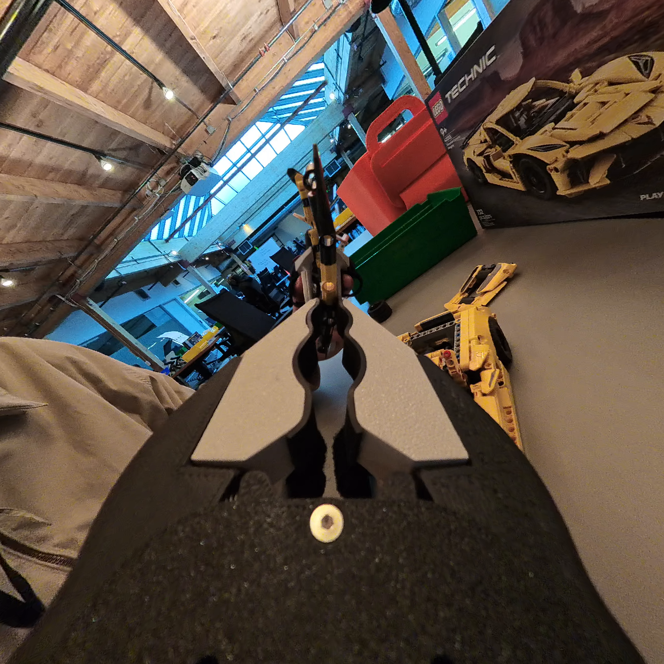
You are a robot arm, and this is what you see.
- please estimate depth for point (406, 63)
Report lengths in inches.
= 168.7
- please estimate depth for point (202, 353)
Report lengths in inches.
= 135.0
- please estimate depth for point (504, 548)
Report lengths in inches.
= 1.8
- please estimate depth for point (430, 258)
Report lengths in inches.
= 23.4
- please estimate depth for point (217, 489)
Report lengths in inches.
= 2.3
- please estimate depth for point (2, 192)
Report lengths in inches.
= 112.8
